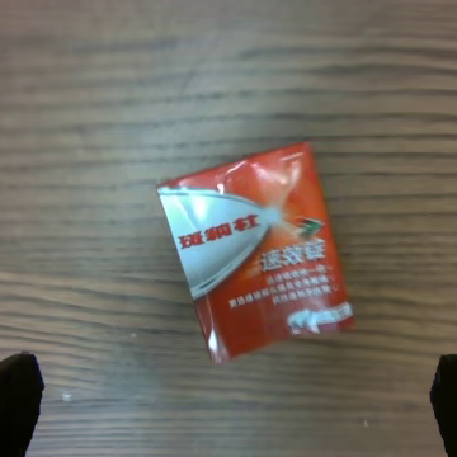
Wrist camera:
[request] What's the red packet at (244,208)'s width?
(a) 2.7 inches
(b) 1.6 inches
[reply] a
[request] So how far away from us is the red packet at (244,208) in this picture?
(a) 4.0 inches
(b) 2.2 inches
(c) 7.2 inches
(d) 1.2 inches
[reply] c
